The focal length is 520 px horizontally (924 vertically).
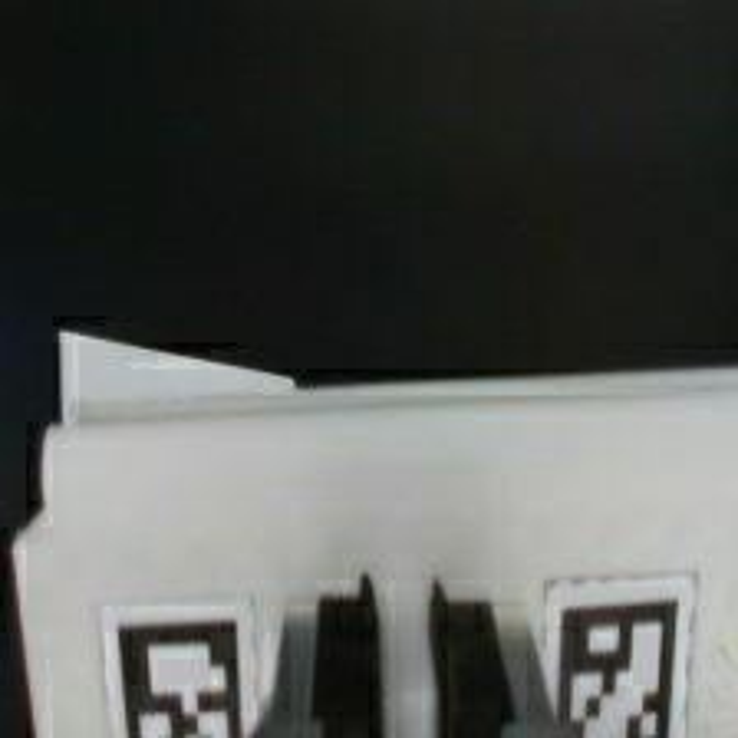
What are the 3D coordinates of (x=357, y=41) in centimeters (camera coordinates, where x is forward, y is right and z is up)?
(17.4, -0.6, 6.0)

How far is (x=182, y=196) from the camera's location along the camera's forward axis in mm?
207

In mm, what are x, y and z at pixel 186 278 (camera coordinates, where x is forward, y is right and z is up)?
(209, -75, 19)

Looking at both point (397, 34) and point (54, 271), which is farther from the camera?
point (54, 271)

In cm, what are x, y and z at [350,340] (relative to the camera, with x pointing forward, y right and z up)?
(18.3, -0.8, 0.4)

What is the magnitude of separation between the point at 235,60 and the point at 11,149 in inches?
4.99

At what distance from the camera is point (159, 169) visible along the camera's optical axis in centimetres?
21.0

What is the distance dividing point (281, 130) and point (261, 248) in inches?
1.02

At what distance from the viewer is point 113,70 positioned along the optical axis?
0.22 meters

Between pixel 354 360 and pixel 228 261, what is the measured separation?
0.06m

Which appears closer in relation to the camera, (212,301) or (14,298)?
(212,301)

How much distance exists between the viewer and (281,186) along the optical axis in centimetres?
18.9

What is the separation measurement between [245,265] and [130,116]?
0.211ft

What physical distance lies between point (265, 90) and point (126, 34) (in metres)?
0.07

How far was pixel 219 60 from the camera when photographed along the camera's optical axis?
0.640ft

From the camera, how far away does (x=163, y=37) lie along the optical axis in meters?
0.20

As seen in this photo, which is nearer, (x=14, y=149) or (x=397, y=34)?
(x=397, y=34)

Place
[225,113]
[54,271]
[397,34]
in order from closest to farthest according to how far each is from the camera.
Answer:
[397,34], [225,113], [54,271]

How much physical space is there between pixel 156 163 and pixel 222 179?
33 mm

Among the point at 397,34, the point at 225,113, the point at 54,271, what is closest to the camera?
the point at 397,34

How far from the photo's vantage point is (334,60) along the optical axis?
0.18 m

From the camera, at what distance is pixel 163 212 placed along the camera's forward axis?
21.1cm

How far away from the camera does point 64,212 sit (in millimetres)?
232
